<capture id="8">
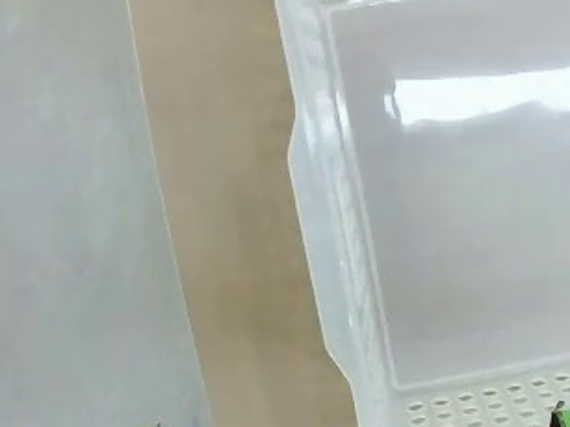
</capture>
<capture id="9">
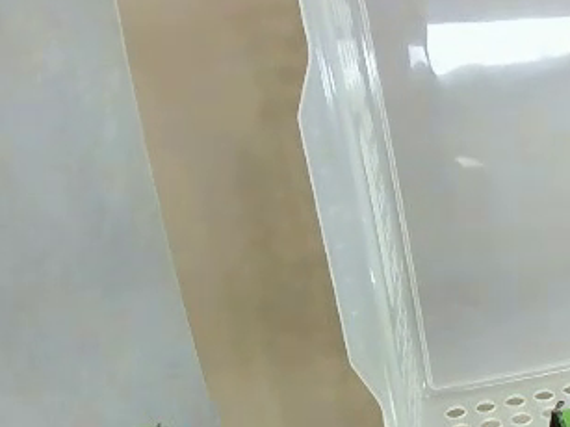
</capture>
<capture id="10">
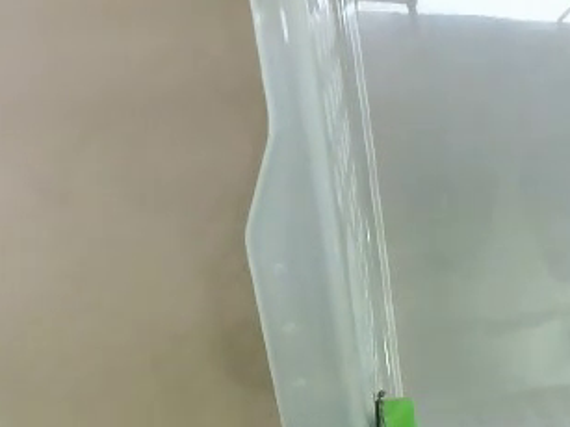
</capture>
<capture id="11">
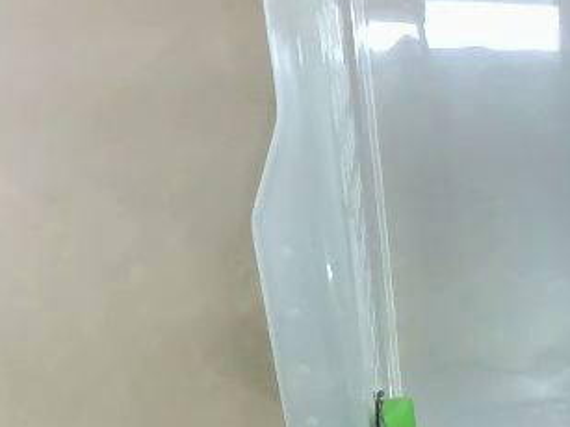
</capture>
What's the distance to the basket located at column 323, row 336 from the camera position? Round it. 10 centimeters
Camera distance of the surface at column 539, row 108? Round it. 17 centimeters
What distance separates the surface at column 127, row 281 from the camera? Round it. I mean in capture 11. 20 centimeters
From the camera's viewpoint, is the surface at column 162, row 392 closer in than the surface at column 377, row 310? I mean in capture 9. No
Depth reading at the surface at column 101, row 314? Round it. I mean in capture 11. 21 centimeters
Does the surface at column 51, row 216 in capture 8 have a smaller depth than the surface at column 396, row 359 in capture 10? No
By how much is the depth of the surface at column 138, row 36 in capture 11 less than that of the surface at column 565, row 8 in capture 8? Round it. 10 centimeters
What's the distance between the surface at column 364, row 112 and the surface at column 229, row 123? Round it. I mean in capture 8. 6 centimeters
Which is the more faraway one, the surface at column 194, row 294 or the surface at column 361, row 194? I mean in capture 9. The surface at column 194, row 294
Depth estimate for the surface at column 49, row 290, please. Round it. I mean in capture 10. 21 centimeters
